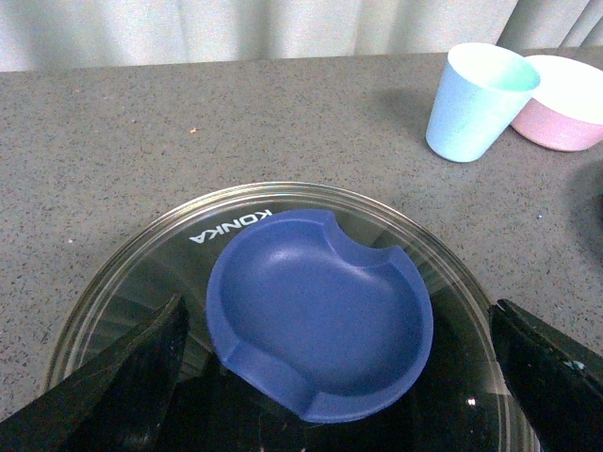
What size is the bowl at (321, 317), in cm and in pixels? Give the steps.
Real span: about 5.9 cm
Edge pixels: (223, 249), (418, 377)
Span in pixels = sqrt((418 - 223)^2 + (377 - 249)^2) = 233 px
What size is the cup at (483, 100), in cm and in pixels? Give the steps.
Real span: about 10.0 cm
Edge pixels: (466, 161), (499, 47)
Span in pixels = sqrt((499 - 466)^2 + (161 - 47)^2) = 119 px
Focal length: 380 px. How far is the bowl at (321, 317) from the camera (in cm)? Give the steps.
Depth = focal length * real span / span in pixels = 380 * 5.9 / 233 = 9.6 cm
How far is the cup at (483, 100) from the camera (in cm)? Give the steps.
Depth = focal length * real span / span in pixels = 380 * 10.0 / 119 = 31.9 cm
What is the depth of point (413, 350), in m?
0.095
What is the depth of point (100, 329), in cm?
13.8
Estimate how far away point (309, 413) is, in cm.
8.4
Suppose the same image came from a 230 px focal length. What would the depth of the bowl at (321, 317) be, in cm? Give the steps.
Depth = focal length * real span / span in pixels = 230 * 5.9 / 233 = 5.8 cm
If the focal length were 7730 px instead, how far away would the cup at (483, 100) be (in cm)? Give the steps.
Depth = focal length * real span / span in pixels = 7730 * 10.0 / 119 = 649.6 cm
